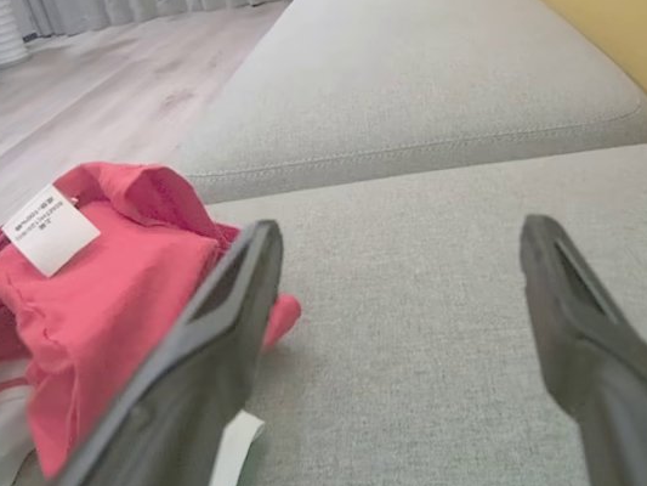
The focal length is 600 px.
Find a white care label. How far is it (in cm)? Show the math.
Position in the image: (47, 230)
Endpoints: (23, 253), (75, 208)
Size in pixels = √((75 − 23)² + (253 − 208)²) = 69 px
Real size ≈ 2.6 cm
Depth = focal length × real size / size in pixels = 600 × 2.6 / 69 = 22.6 cm
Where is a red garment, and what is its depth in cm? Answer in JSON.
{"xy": [80, 321], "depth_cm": 20.4}
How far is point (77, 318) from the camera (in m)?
0.206
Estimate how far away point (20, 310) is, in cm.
21.1
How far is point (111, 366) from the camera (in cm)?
20.0
